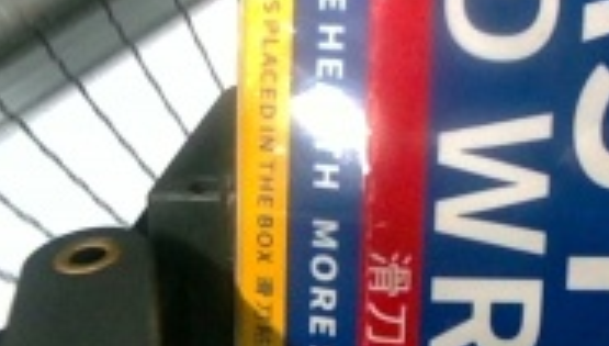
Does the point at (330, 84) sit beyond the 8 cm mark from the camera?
No.
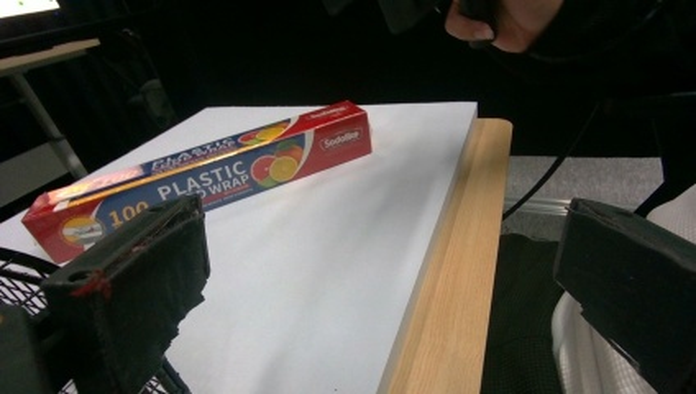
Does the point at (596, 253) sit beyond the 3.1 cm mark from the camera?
Yes.
